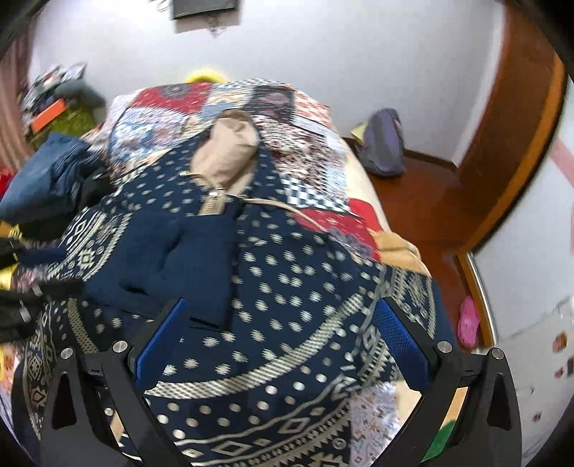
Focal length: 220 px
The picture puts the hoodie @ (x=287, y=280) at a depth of 9.8 inches.
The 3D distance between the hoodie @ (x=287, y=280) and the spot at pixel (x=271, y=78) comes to 52.1 inches.
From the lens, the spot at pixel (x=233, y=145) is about 12.5 inches away.
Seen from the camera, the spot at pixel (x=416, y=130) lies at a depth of 51.0 inches.
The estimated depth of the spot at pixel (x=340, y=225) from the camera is 12.4 inches.
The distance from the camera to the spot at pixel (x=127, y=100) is 18.6 inches.
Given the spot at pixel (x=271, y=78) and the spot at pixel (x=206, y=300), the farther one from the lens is the spot at pixel (x=271, y=78).
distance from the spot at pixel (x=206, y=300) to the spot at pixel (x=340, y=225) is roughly 8.3 inches
